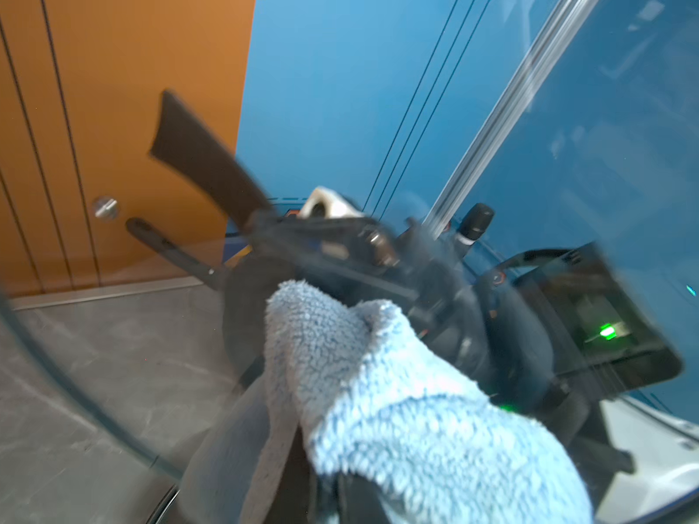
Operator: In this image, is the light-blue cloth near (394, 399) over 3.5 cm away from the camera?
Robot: Yes
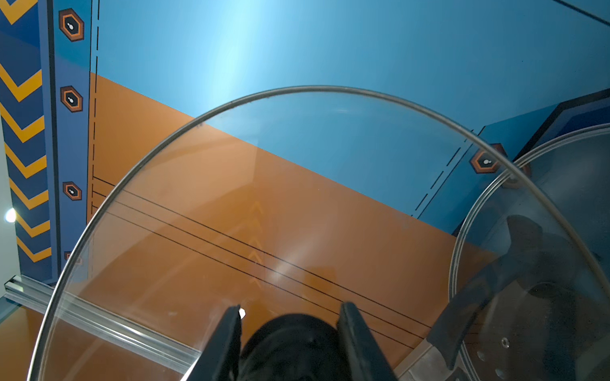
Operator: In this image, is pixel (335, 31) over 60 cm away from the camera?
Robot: No
